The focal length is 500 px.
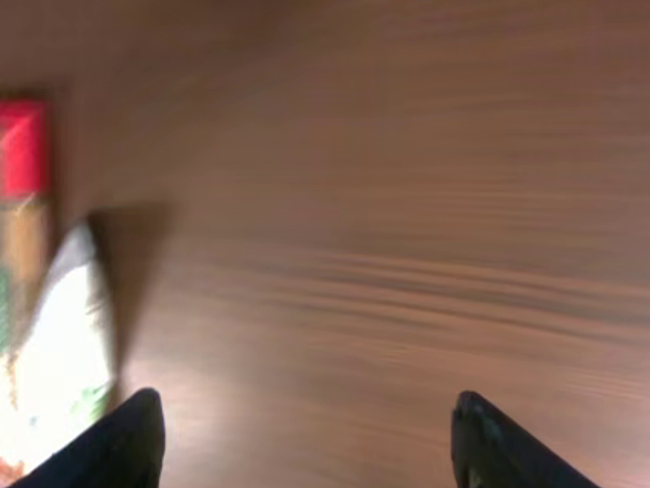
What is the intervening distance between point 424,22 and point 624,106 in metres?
0.102

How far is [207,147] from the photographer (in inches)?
12.56

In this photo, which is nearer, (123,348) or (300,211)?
(300,211)

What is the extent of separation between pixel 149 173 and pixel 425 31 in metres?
0.205

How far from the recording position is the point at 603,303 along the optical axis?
0.784ft

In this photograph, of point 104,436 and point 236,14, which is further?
point 236,14

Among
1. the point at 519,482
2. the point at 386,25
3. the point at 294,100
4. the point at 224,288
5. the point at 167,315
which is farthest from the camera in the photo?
the point at 167,315

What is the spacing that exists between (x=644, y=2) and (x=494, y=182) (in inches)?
3.84

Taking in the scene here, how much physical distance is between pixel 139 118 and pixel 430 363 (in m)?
0.249

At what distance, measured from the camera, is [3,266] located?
0.372 meters

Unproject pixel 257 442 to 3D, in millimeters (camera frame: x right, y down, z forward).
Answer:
(-46, 134, 336)

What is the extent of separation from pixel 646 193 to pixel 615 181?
0.043 feet

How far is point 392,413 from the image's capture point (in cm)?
29.2

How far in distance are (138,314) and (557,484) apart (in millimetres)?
347

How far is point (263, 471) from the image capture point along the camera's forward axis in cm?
33.7

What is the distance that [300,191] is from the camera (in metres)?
0.297

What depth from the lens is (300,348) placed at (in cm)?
31.1

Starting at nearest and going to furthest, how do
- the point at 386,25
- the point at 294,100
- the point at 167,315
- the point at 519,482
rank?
the point at 519,482, the point at 386,25, the point at 294,100, the point at 167,315

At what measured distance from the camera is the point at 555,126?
0.237 meters

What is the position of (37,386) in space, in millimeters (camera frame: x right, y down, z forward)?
(-218, 108, 367)

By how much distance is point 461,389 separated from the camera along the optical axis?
27.3cm

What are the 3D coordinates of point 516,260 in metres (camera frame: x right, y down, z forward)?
(0.095, 0.008, 0.252)
